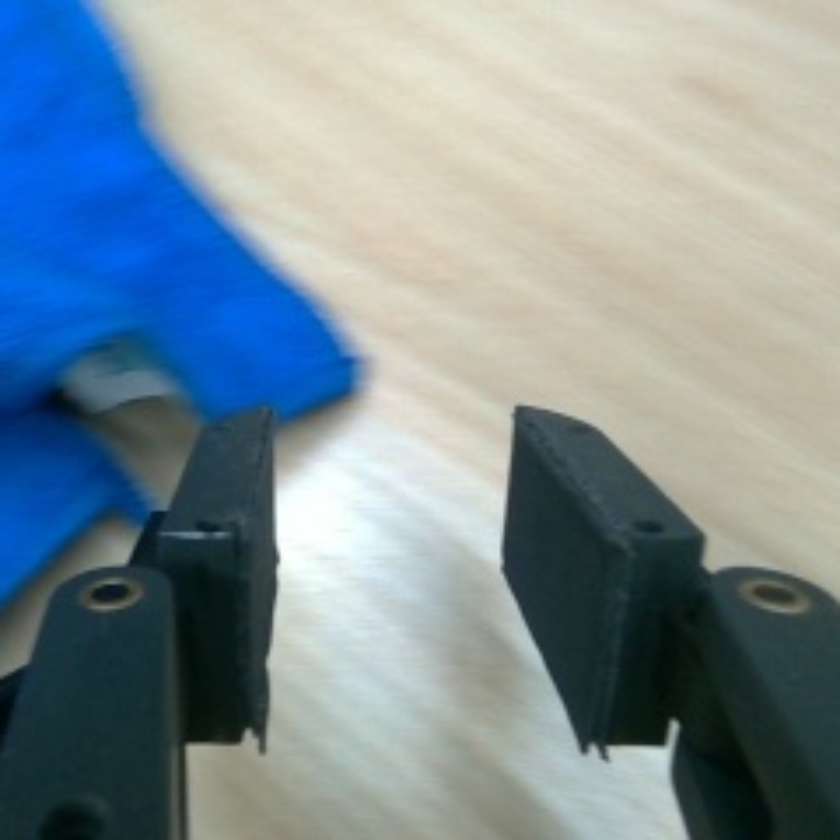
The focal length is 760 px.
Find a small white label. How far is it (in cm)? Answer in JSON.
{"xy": [113, 376], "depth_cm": 14.3}
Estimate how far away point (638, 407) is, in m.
0.146
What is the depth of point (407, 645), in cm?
12.8
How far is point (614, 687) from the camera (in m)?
0.074
